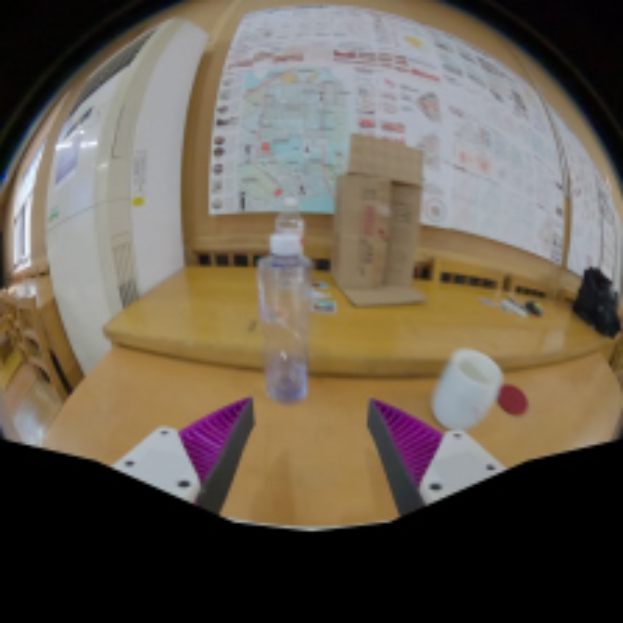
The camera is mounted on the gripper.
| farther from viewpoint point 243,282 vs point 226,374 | point 243,282 |
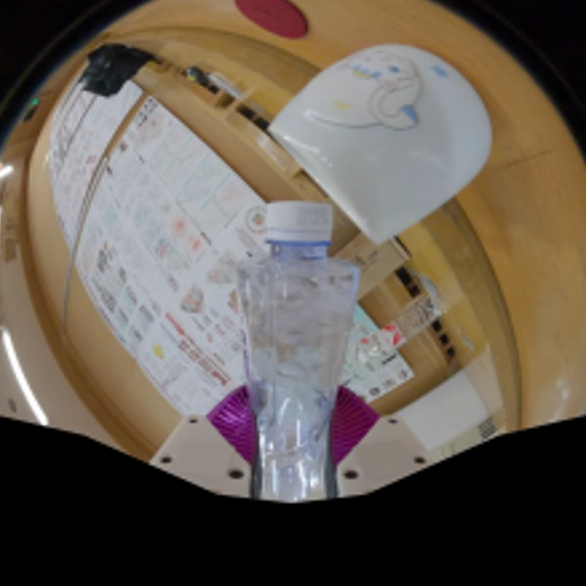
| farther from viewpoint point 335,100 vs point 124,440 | point 124,440 |
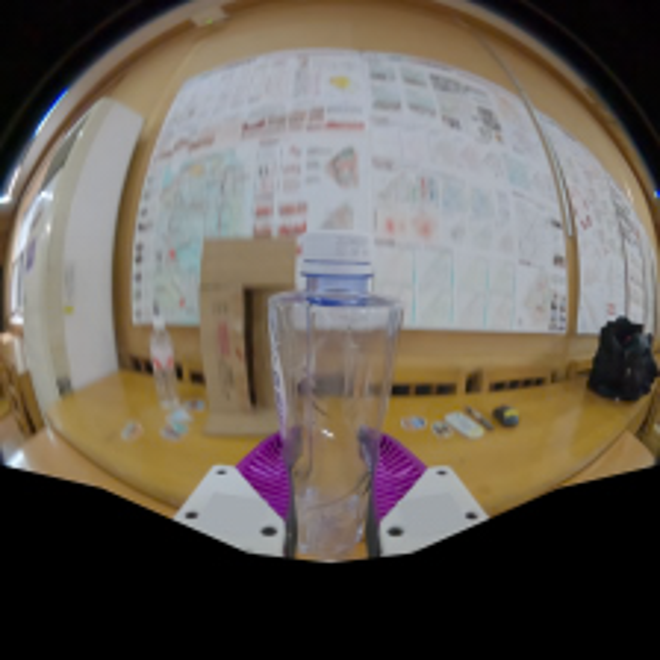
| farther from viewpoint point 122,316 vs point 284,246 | point 122,316 |
